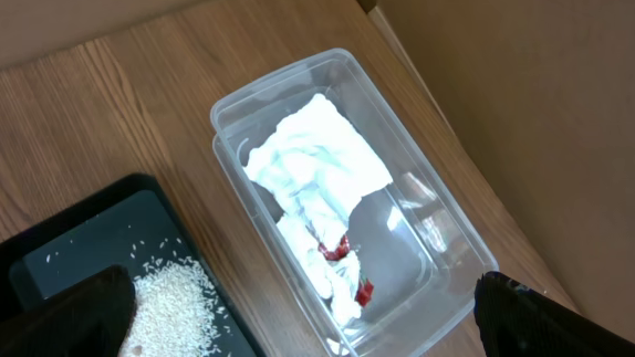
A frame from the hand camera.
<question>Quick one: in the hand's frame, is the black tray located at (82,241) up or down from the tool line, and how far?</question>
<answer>18.3 centimeters down</answer>
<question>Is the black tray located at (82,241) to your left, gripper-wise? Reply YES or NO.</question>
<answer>YES</answer>
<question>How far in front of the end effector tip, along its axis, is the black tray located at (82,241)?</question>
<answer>about 24.3 centimeters</answer>
